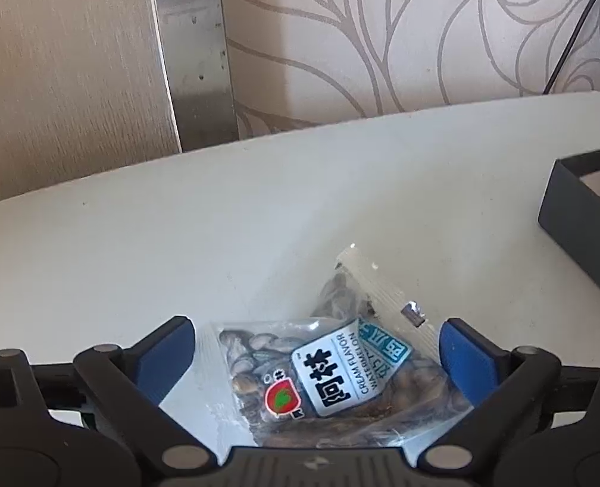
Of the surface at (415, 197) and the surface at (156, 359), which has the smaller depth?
surface at (156, 359)
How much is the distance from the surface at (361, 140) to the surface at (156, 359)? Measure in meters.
0.230
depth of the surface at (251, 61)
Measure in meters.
0.392
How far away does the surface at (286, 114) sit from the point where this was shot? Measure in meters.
0.437
